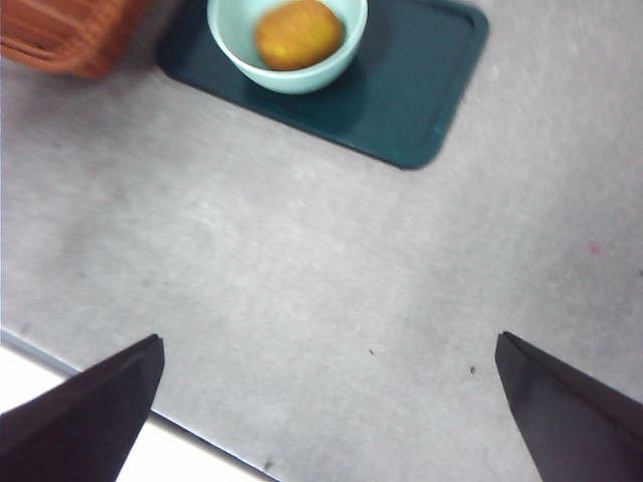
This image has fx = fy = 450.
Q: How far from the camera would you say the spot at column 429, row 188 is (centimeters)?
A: 37.1
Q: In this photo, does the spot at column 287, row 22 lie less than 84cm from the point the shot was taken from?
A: Yes.
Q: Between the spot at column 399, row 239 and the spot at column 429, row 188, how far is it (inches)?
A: 2.0
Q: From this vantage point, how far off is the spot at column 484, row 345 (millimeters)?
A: 336
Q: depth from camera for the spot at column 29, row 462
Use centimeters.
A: 7.6
